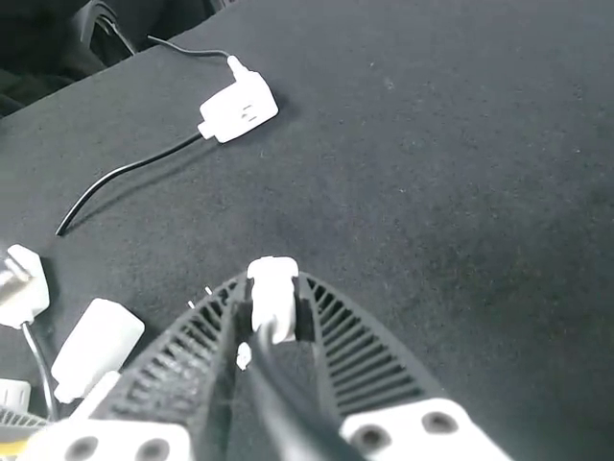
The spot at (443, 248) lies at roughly 23 cm from the camera.
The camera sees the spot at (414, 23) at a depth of 31 cm.
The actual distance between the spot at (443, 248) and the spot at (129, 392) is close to 18 cm.
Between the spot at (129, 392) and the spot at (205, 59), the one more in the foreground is the spot at (129, 392).
